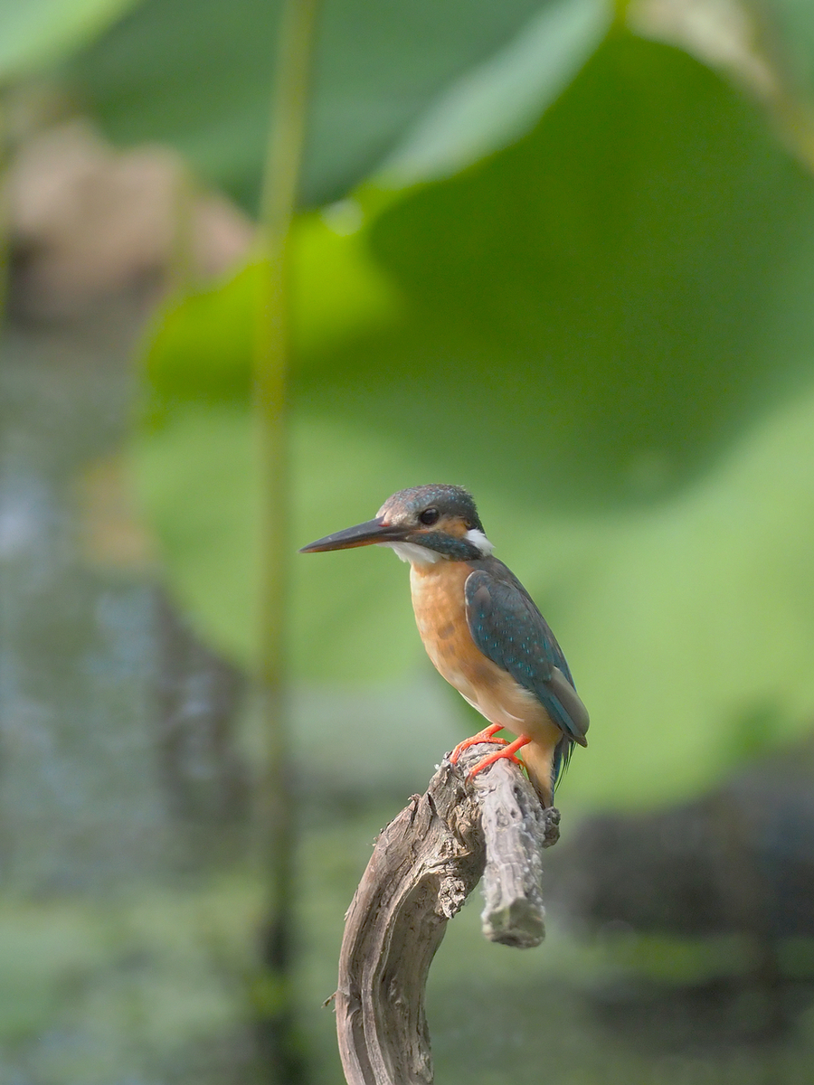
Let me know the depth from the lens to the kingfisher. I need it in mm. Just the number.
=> 722
